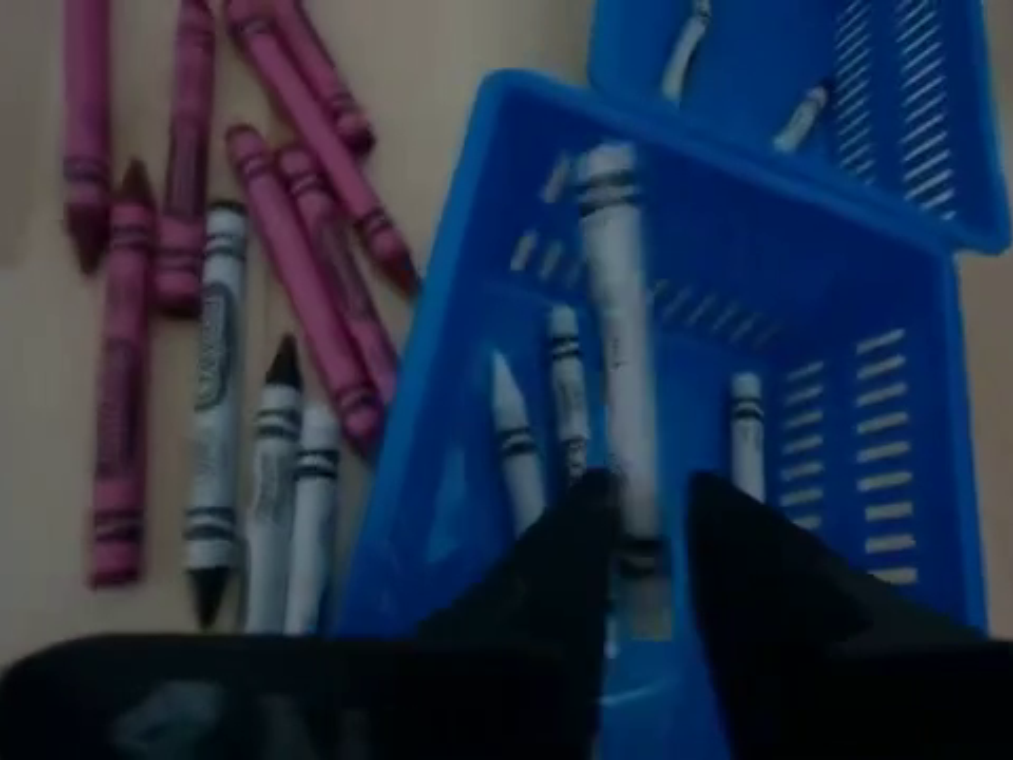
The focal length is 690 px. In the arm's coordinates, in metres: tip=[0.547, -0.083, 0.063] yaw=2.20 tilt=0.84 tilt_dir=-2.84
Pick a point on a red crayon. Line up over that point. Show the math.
Red crayon: pixel (119, 442)
Going straight down, the gripper lands at: (552, 567)
Gap right in the picture ≈ -0.091 m
Gap up in the picture ≈ 0.017 m
Picture right, in the arm's axes = (cos(yaw), sin(yaw)) = (cos(2.20), sin(2.20)) = (-0.589, 0.808)
Picture up, in the arm's axes = (-sin(yaw), cos(yaw)) = (-0.808, -0.589)
Move = gap right * picture right + gap up * picture up = -0.091 * (-0.589, 0.808) + 0.017 * (-0.808, -0.589) = (0.040, -0.084) m
Target = tip + move = (0.547, -0.083) + (0.040, -0.084) = (0.587, -0.167) m
Distance to move = sqrt(0.040^2 + (-0.084)^2) = 0.093 m
Lined up already (within 0.02 m)? 0.093 >= 0.02, so no
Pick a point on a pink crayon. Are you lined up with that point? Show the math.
Pink crayon: pixel (349, 387)
Going straight down, the gripper lands at: (552, 567)
Gap right in the picture ≈ -0.050 m
Gap up in the picture ≈ 0.034 m
Picture right, in the arm's axes = (cos(yaw), sin(yaw)) = (cos(2.20), sin(2.20)) = (-0.589, 0.808)
Picture up, in the arm's axes = (-sin(yaw), cos(yaw)) = (-0.808, -0.589)
Move = gap right * picture right + gap up * picture up = -0.050 * (-0.589, 0.808) + 0.034 * (-0.808, -0.589) = (0.002, -0.060) m
Target = tip + move = (0.547, -0.083) + (0.002, -0.060) = (0.549, -0.143) m
Distance to move = sqrt(0.002^2 + (-0.060)^2) = 0.060 m
Lined up (within 0.02 m)? 0.060 >= 0.02, so no
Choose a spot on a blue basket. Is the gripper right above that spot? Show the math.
Blue basket: pixel (805, 296)
Going straight down, the gripper lands at: (552, 567)
Gap right in the picture ≈ 0.056 m
Gap up in the picture ≈ 0.065 m
Picture right, in the arm's axes = (cos(yaw), sin(yaw)) = (cos(2.20), sin(2.20)) = (-0.589, 0.808)
Picture up, in the arm's axes = (-sin(yaw), cos(yaw)) = (-0.808, -0.589)
Move = gap right * picture right + gap up * picture up = 0.056 * (-0.589, 0.808) + 0.065 * (-0.808, -0.589) = (-0.086, 0.007) m
Target = tip + move = (0.547, -0.083) + (-0.086, 0.007) = (0.461, -0.076) m
Distance to move = sqrt((-0.086)^2 + 0.007^2) = 0.086 m
Lined up (within 0.02 m)? 0.086 >= 0.02, so no
